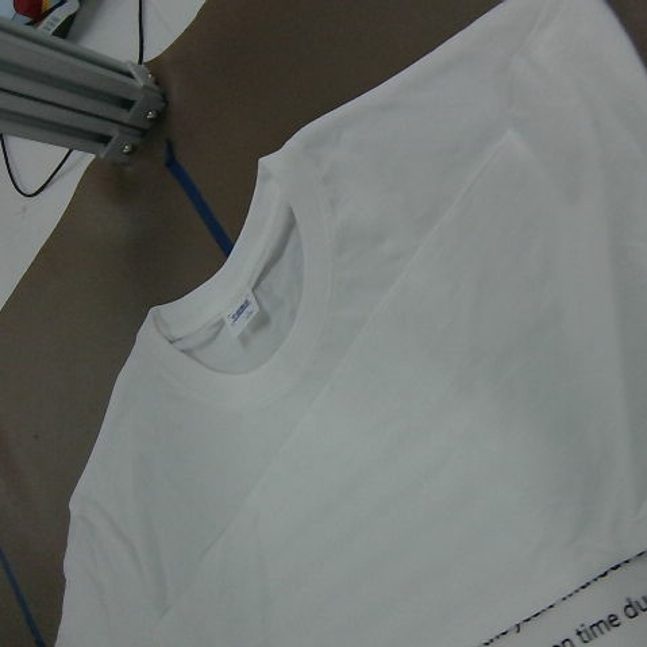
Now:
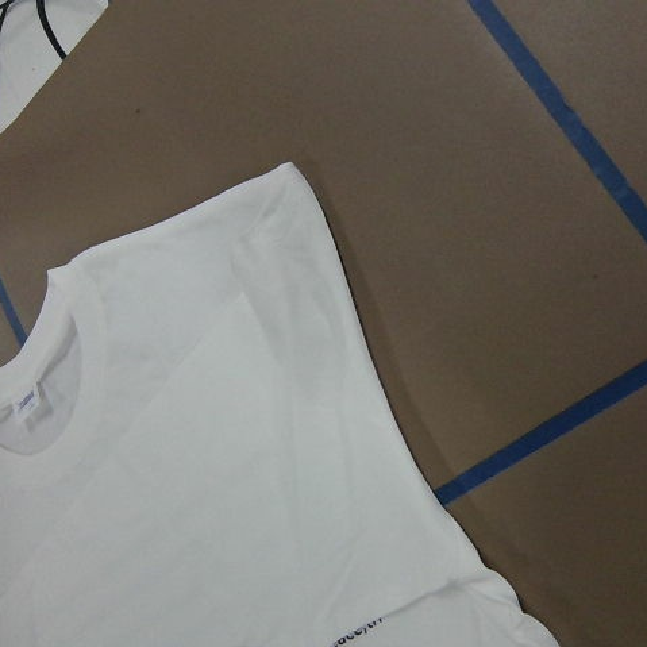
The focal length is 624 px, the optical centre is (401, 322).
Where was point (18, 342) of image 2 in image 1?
[223, 253]
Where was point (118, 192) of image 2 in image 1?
[334, 58]
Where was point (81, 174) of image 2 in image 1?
[287, 50]
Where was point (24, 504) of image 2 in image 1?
[243, 428]
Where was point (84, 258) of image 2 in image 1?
[301, 138]
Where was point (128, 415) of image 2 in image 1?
[367, 305]
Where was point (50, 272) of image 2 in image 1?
[261, 160]
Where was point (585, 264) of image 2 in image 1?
out of view
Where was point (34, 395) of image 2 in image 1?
[250, 303]
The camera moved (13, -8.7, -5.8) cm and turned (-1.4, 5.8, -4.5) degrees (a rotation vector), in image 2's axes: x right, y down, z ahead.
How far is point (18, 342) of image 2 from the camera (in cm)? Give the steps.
Same point in image 1: (223, 253)
Lens distortion: small
Corrected for the turn = (223, 253) rotated by (1.4, -5.8, 4.5) degrees = (159, 218)
Shift in x = 159 − 18 = 141 px
Pixels from centre = 159 − 401 = -242 px
Depth = (focal length × move right − pixels from centre × move ahead) / shift = (624 × 13 − (-242) × (-5.8)) / 141 = (8112 − 1403.6) / 141 = 6708.4 / 141 = 47.6 cm
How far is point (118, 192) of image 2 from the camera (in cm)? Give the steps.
Same point in image 1: (334, 58)
Lens distortion: small
Corrected for the turn = (334, 58) rotated by (1.4, -5.8, 4.5) degrees = (290, 29)
Shift in x = 290 − 118 = 172 px
Pixels from centre = 290 − 401 = -111 px
Depth = (focal length × move right − pixels from centre × move ahead) / shift = (624 × 13 − (-111) × (-5.8)) / 172 = (8112 − 643.8) / 172 = 7468.2 / 172 = 43.4 cm
